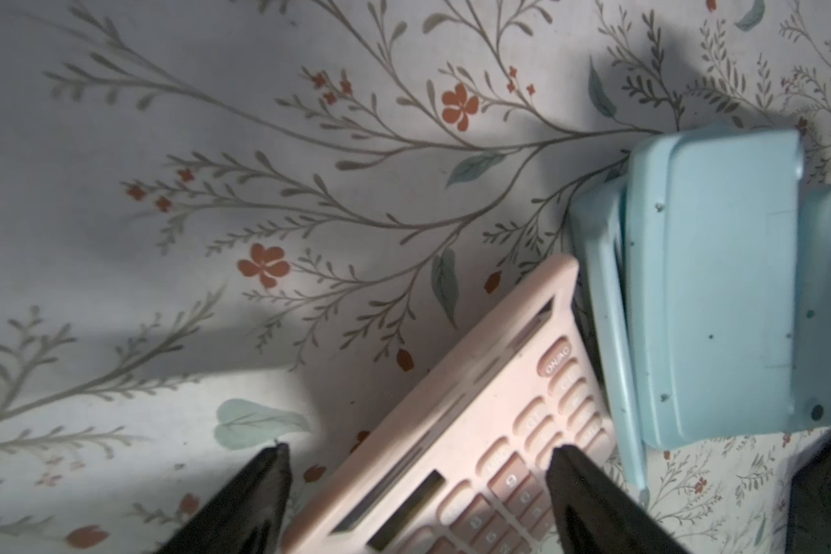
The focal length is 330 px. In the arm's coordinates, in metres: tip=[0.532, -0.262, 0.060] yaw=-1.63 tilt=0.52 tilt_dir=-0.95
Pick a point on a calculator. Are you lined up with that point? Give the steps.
Calculator: pixel (436, 497)
Where the gripper would land: (373, 395)
Error right in the picture ≈ 0.014 m
Error up in the picture ≈ -0.025 m
Picture right, in the arm's axes = (cos(yaw), sin(yaw)) = (cos(-1.63), sin(-1.63)) = (-0.059, -0.998)
Picture up, in the arm's axes = (-sin(yaw), cos(yaw)) = (0.998, -0.059)
Move = error right * picture right + error up * picture up = 0.014 * (-0.059, -0.998) + (-0.025) * (0.998, -0.059) = (-0.026, -0.012) m
New position = tip + move = (0.532, -0.262) + (-0.026, -0.012) = (0.506, -0.274) m
Distance to move = sqrt((-0.026)^2 + (-0.012)^2) = 0.029 m
Lined up (within 0.02 m)? 0.029 >= 0.02, so no
